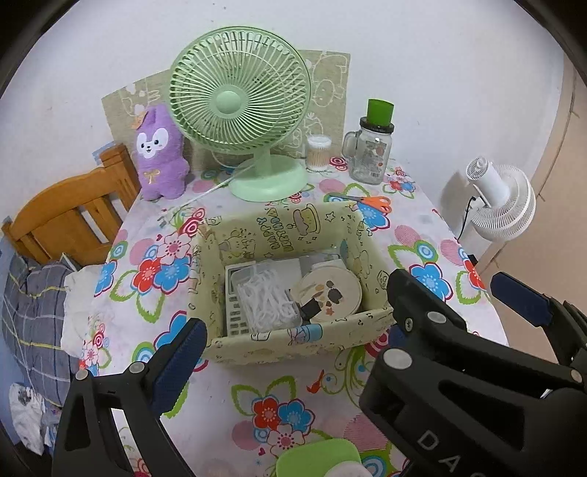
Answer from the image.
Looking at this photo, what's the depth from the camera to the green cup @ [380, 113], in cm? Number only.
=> 34.4
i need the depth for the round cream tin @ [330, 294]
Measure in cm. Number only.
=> 25.2
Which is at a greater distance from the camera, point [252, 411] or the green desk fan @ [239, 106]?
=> green desk fan @ [239, 106]
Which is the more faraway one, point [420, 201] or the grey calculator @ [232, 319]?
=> point [420, 201]
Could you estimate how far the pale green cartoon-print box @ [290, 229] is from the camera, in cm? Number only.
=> 28.5
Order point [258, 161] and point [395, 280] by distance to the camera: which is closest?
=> point [395, 280]
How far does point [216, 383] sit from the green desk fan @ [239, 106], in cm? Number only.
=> 35.0
